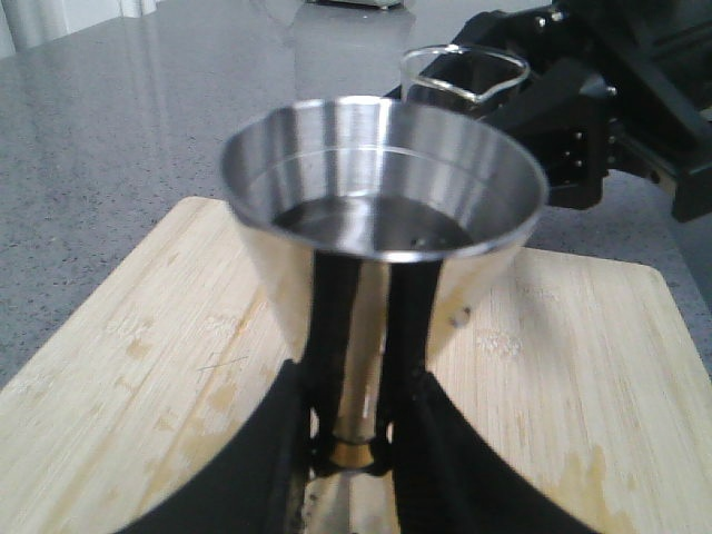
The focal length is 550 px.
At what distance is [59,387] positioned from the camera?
0.210 meters

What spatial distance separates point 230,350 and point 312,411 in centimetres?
14.4

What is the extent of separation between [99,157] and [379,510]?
1.267 ft

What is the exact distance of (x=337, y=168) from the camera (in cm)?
10.2

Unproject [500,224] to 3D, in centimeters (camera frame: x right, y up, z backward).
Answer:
(2.4, 0.3, -9.1)

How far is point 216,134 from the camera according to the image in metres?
0.460

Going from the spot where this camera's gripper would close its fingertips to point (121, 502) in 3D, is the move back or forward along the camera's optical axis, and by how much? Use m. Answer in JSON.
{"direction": "forward", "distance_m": 0.058}

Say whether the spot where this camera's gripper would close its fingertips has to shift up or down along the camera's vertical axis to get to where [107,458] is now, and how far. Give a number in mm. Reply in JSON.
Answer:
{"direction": "down", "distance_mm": 39}

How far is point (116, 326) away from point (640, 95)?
22.2 centimetres

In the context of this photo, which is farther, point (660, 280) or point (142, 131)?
point (142, 131)

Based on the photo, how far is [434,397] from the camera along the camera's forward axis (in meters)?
0.093

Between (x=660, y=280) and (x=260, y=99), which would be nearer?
(x=660, y=280)

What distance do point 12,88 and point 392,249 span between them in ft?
1.765

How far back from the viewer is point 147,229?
0.334 meters

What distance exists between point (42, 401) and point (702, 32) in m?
0.275

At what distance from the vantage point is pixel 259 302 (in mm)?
259

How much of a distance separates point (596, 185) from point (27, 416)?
222 millimetres

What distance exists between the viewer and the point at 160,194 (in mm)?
371

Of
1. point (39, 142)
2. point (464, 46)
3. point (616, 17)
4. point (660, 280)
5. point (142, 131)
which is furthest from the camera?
point (142, 131)

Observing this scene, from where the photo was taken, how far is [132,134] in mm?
448

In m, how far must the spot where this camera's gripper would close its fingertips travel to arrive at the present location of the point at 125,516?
0.103

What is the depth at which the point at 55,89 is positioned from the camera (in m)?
0.513

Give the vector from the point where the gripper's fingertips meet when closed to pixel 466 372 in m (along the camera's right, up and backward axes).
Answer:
(0.047, -0.020, -0.114)

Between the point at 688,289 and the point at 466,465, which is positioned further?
the point at 688,289

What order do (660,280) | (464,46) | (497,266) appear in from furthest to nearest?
(660,280) > (464,46) > (497,266)

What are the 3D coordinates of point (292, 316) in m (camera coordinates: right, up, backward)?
(-0.009, -0.010, -0.077)

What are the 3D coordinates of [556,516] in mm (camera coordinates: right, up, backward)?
(23, -31, -64)
